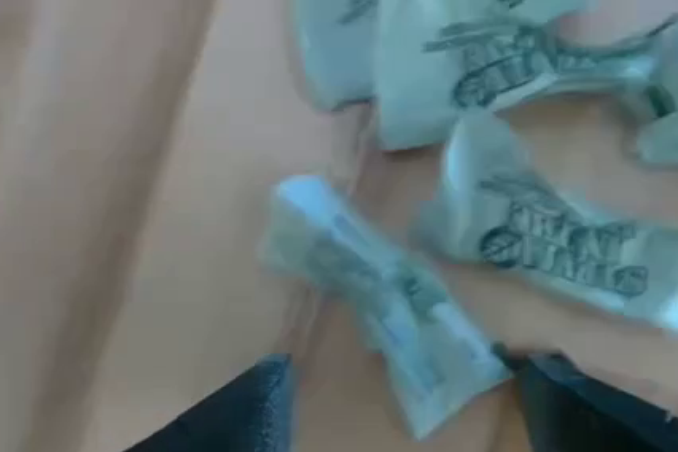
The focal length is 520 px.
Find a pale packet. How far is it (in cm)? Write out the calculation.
Location: (463, 61)
Endpoints: (376, 73), (650, 73)
Size in the image = 650 - 376 = 274 px
Physical size: about 5.4 cm
Depth = focal length * physical size / size in the image = 520 * 5.4 / 274 = 10.2 cm
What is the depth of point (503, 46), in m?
0.103
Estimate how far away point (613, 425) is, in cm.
7.4
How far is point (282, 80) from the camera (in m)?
0.112
